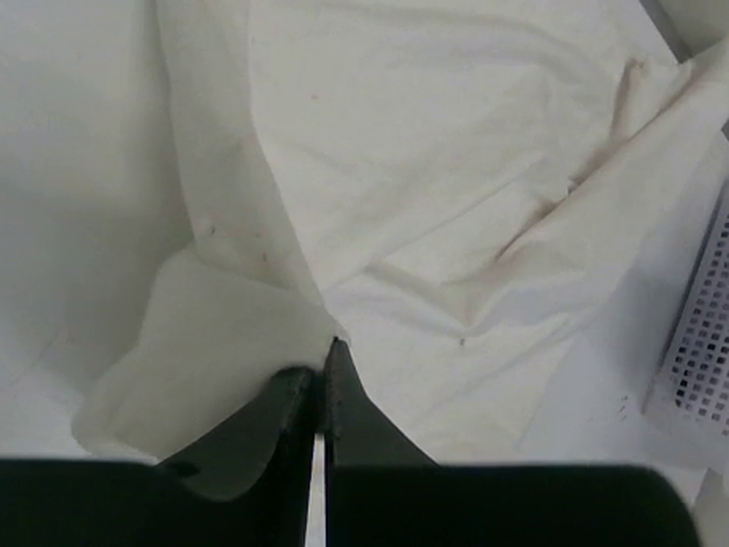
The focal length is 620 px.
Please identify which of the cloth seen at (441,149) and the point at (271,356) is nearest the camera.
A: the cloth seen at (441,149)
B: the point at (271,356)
B
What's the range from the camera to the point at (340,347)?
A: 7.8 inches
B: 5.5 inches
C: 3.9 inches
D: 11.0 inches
B
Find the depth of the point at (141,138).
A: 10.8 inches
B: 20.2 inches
A
